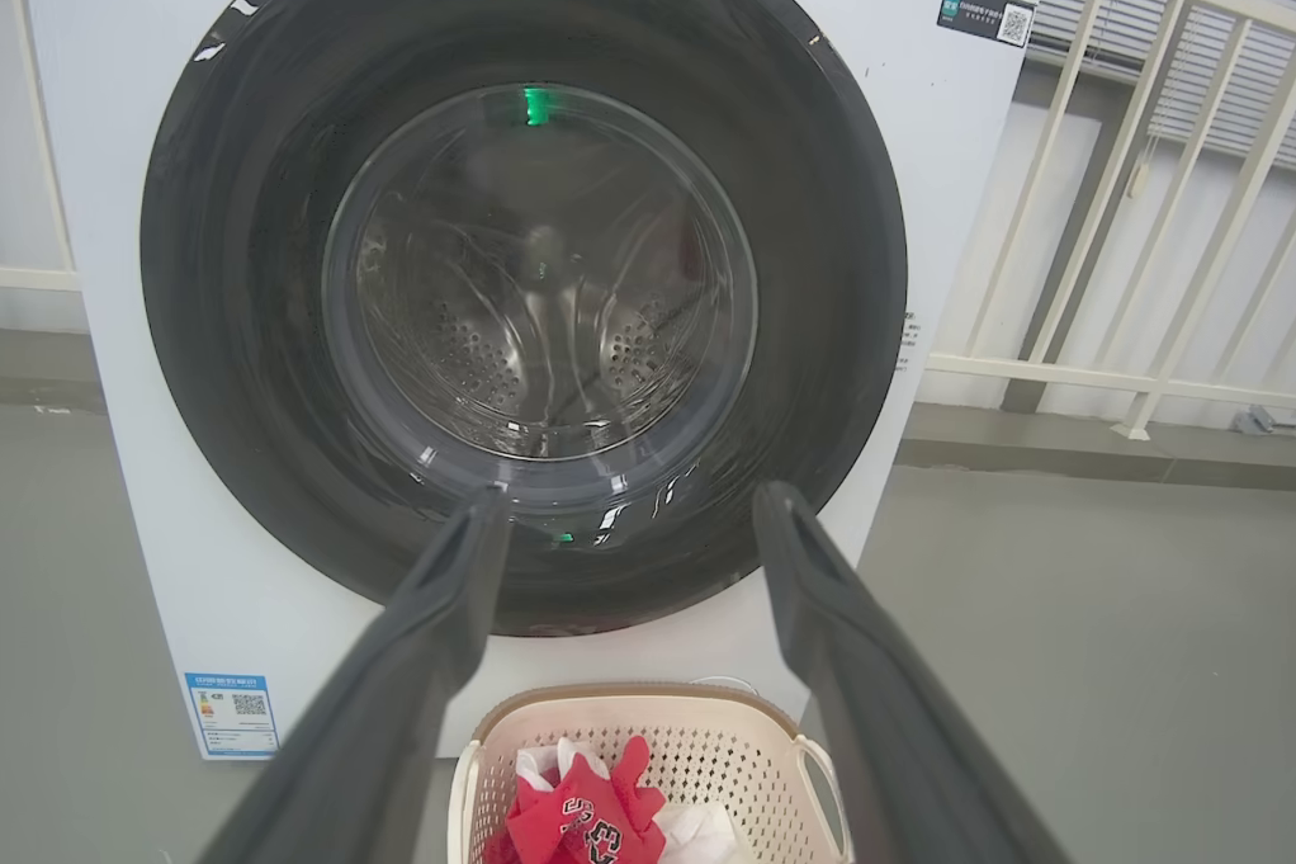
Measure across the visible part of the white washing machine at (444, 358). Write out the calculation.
Physical size ~ 57.7 cm
Opposite edges: (98, 358), (923, 358)
Apparent size = 923 - 98 = 825 px
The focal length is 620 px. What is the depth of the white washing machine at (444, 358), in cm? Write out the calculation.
Distance = focal length * physical size / apparent size = 620 * 57.7 / 825 = 43.4 cm
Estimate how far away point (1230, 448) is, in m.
1.496
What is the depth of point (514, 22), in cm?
32.6
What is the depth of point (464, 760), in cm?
44.3
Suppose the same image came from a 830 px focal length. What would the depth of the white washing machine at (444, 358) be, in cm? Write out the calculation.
Distance = focal length * physical size / apparent size = 830 * 57.7 / 825 = 58.0 cm
